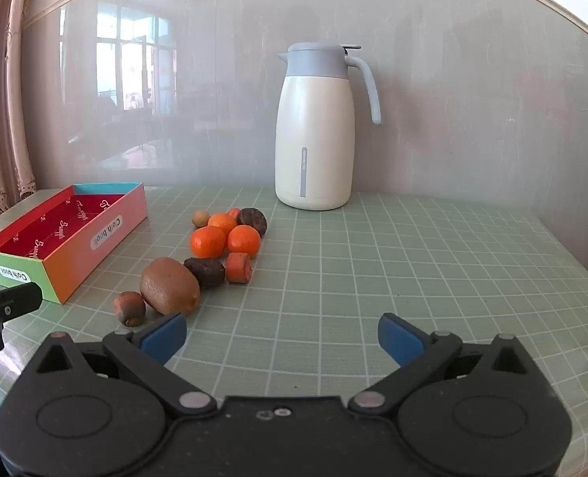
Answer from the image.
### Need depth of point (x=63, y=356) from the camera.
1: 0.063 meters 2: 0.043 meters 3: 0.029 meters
1

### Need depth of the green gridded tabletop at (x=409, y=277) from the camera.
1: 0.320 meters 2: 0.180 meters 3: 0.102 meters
1

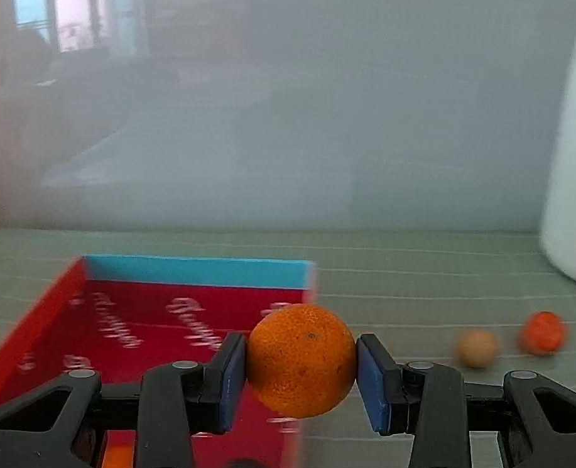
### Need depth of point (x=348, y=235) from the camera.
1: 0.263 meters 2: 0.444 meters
2

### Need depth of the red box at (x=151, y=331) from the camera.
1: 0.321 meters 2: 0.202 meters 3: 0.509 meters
1

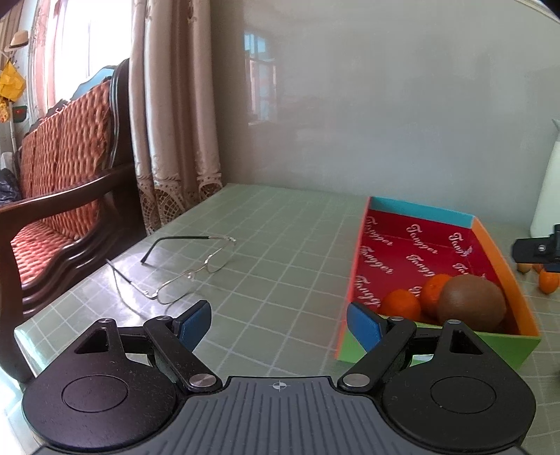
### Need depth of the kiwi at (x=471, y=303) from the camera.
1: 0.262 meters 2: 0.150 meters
2

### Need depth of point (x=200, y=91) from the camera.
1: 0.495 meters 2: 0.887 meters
1

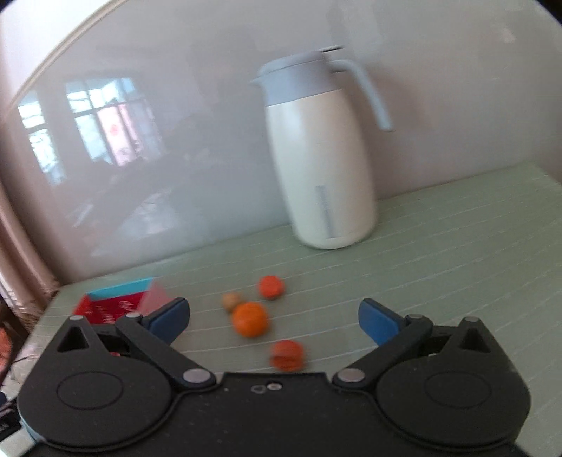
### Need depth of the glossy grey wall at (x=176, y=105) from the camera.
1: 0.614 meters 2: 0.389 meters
2

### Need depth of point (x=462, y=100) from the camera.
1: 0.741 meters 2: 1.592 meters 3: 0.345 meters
3

